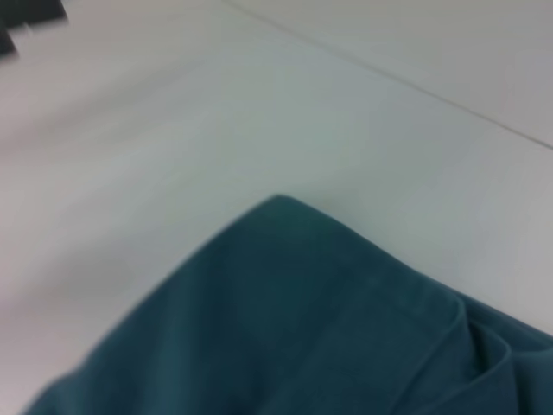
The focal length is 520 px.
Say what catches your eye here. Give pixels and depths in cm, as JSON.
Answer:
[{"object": "shirt", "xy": [302, 328], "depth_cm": 26.6}]

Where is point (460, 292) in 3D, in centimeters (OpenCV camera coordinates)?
(9.5, 4.4, 28.0)

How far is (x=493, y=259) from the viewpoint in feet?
1.011

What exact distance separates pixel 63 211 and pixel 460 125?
297mm

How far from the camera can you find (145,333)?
0.266m

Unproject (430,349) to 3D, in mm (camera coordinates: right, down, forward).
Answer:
(70, 66, 249)

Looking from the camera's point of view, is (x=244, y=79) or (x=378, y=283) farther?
(x=244, y=79)

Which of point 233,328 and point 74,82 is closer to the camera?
point 233,328

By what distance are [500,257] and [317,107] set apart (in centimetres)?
19.0

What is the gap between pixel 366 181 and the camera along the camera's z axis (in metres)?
0.364

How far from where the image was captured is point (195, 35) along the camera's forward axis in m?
0.537

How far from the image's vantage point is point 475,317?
0.266 meters

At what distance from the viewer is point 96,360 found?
255 millimetres

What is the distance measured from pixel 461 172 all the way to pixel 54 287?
278 millimetres

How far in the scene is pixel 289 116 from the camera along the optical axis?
1.393 feet

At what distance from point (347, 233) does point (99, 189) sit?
0.655 feet

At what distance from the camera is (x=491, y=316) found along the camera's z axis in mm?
265

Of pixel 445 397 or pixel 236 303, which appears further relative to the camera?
pixel 236 303
